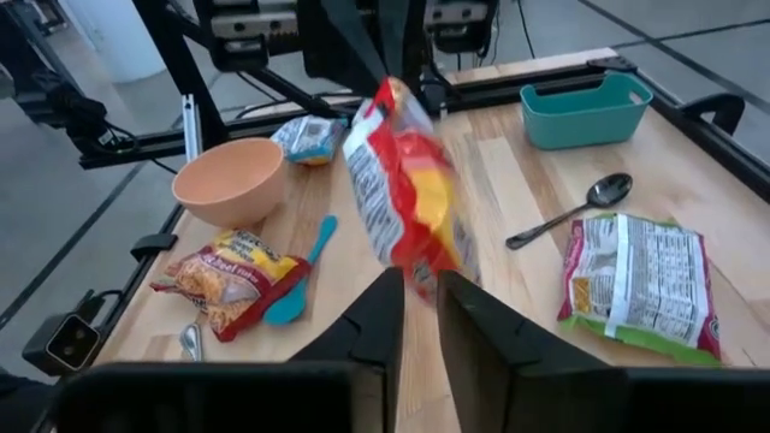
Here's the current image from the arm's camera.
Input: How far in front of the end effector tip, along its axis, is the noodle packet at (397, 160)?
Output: 41 mm
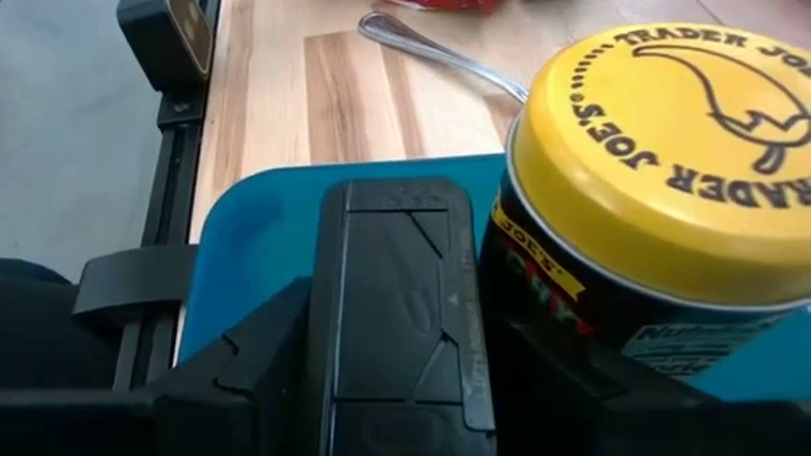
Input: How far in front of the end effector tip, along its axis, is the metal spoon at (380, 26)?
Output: 200 mm
